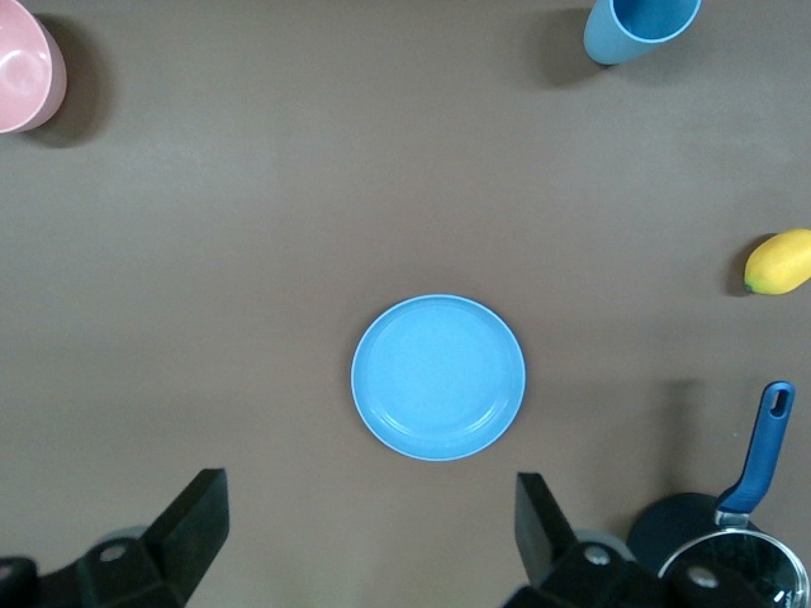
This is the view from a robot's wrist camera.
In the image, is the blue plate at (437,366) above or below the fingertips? above
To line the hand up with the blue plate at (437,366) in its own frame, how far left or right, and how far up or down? 4.9 cm right / 5.9 cm down
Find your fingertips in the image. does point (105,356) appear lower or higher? higher
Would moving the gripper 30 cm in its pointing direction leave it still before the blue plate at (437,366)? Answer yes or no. yes
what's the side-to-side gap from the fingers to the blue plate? 4.9 cm right
